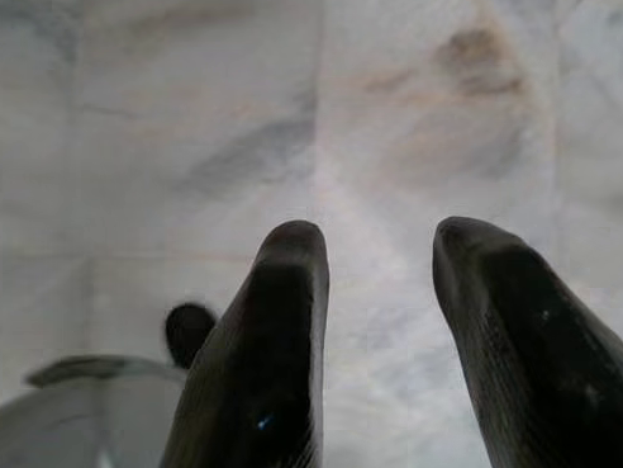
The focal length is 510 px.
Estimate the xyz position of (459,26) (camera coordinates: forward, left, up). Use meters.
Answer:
(0.698, -0.209, 0.293)

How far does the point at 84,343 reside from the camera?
670 millimetres

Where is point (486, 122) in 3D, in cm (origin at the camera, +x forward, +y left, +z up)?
(69.0, -24.3, 15.4)

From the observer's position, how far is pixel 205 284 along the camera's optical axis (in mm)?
675

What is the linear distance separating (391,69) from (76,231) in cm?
47.9

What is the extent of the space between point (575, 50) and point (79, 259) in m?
0.740

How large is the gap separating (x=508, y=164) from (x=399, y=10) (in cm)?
26.4

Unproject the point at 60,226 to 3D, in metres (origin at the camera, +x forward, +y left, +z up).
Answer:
(0.688, 0.334, 0.011)

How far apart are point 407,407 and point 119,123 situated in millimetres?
535

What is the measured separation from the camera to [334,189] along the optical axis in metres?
0.686

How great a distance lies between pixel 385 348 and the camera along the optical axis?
0.669 metres

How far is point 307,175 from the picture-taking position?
2.253 feet

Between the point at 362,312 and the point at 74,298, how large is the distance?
14.77 inches

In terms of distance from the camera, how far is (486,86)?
0.692m

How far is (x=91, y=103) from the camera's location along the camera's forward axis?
0.706m

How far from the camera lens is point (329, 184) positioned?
686mm

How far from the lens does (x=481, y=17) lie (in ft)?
2.290

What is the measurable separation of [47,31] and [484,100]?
64.5cm
